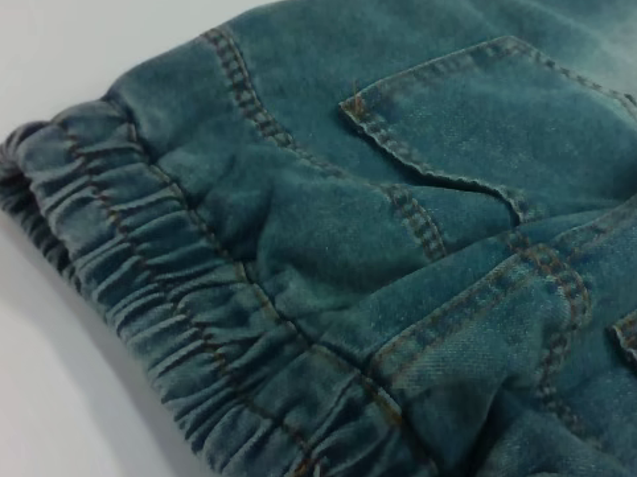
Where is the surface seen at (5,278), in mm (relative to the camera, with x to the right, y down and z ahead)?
(-90, 12, 237)

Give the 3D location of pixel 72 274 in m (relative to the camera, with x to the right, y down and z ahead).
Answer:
(-0.071, 0.010, 0.236)

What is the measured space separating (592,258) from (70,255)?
161 mm

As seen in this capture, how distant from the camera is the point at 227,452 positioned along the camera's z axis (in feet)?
0.661

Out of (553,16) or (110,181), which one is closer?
(110,181)

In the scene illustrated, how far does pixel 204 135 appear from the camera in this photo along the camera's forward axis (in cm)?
26.4

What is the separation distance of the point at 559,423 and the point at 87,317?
0.453 ft

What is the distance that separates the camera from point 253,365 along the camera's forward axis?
217mm

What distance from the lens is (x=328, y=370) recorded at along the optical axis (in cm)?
21.3

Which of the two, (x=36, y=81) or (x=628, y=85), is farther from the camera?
(x=628, y=85)

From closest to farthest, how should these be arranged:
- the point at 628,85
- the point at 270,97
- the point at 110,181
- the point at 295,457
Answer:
the point at 295,457 → the point at 110,181 → the point at 270,97 → the point at 628,85

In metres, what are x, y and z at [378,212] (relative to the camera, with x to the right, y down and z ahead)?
(0.019, -0.008, 0.257)

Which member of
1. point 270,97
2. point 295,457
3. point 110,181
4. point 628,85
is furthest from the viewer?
point 628,85

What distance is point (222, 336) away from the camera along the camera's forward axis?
222mm

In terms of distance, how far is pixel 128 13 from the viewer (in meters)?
0.336

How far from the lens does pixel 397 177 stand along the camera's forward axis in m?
0.295

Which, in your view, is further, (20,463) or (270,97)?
(270,97)

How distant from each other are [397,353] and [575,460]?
0.054 metres

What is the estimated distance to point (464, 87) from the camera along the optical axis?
335mm

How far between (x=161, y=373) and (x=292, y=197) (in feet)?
0.228

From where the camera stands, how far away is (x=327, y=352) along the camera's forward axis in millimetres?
217

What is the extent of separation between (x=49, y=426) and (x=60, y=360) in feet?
0.066

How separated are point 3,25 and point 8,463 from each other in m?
0.185
